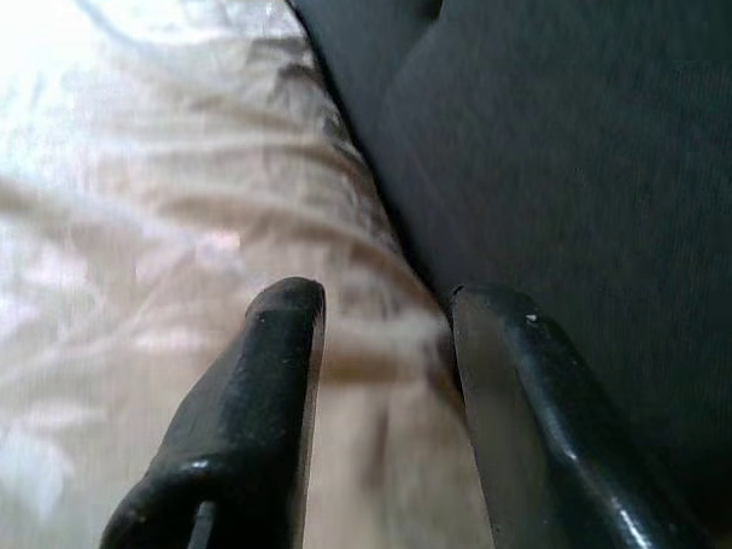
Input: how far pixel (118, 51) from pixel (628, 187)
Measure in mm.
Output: Roughly 307 mm.
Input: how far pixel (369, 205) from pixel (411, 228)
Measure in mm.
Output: Roughly 48 mm.
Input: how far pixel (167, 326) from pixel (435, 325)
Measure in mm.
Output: Roughly 118 mm.
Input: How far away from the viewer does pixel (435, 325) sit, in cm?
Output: 23.0 cm or so.
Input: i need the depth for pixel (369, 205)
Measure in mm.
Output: It's roughly 279 mm from the lens.
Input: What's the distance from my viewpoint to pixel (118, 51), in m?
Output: 0.306 m, roughly.
